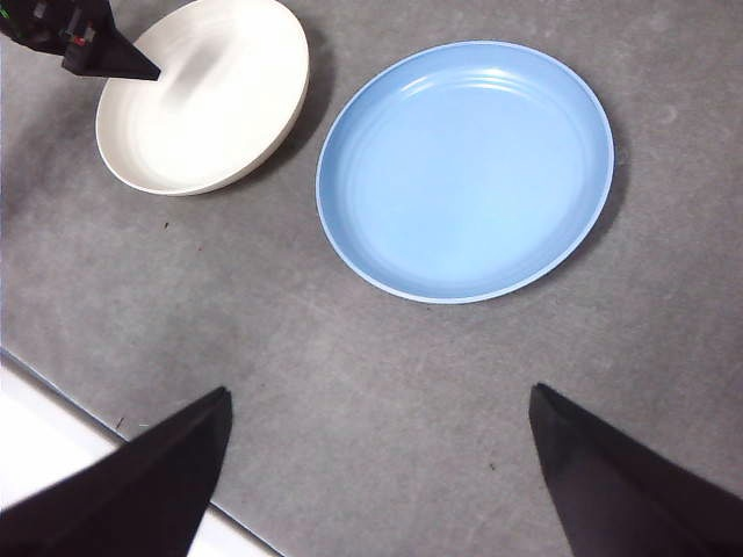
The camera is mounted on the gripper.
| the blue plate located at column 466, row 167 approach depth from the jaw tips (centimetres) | 27 |
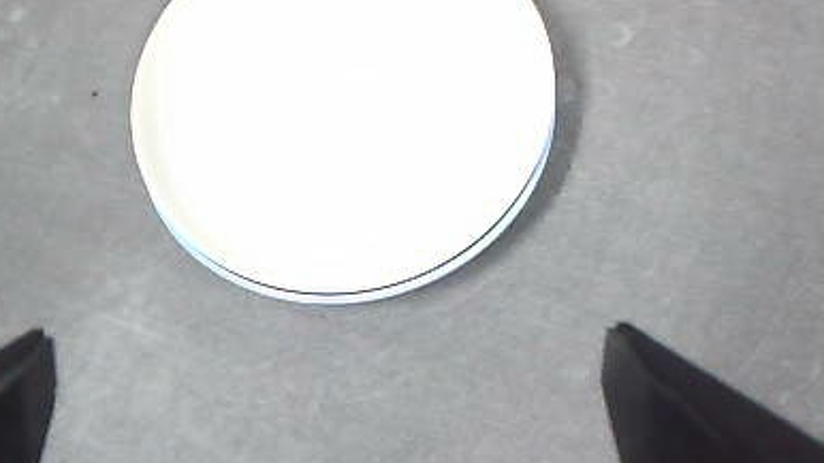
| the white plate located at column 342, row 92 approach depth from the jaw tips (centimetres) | 35 |
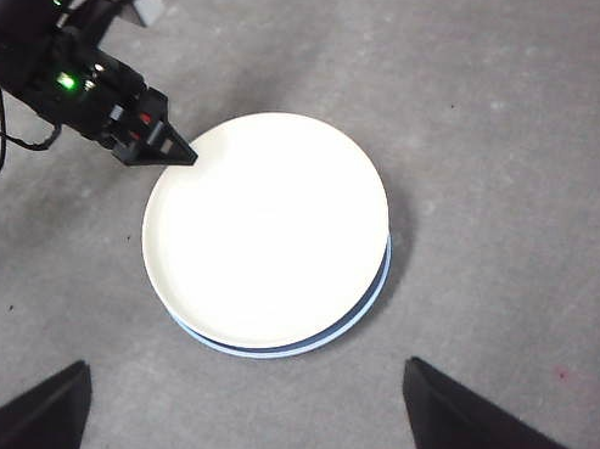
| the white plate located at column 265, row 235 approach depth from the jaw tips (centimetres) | 33 |
